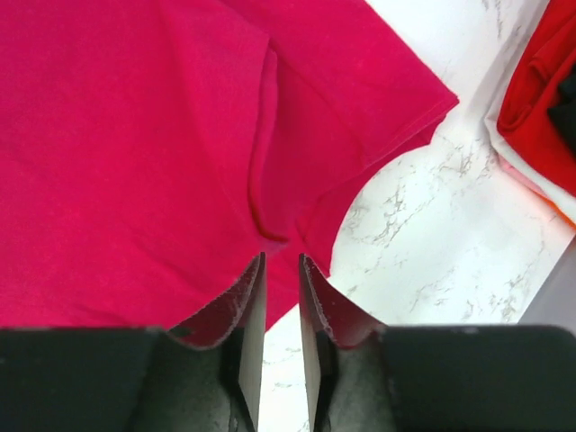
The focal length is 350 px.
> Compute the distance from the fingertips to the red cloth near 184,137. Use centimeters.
The gap is 14.4 cm.
